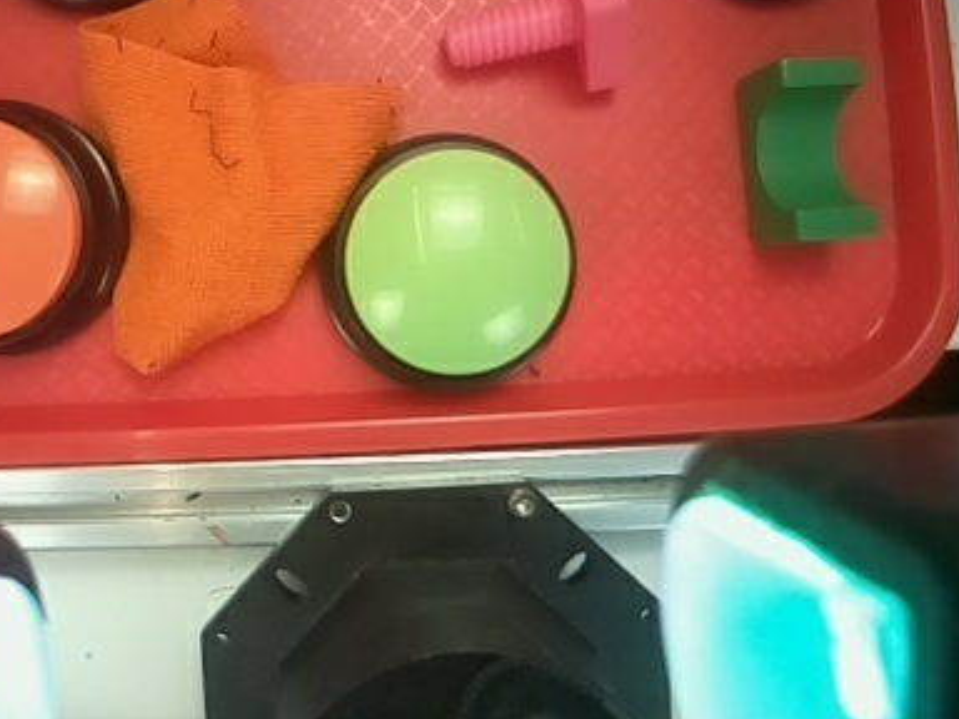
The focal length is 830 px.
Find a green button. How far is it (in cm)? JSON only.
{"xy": [455, 258], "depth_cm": 24.5}
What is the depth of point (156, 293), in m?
0.251
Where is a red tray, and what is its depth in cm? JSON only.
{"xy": [358, 398], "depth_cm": 27.0}
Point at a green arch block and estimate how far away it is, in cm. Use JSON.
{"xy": [807, 153], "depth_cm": 27.3}
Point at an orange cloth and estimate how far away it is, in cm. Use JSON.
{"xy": [221, 173], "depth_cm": 24.3}
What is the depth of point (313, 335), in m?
0.270
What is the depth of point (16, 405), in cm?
27.0
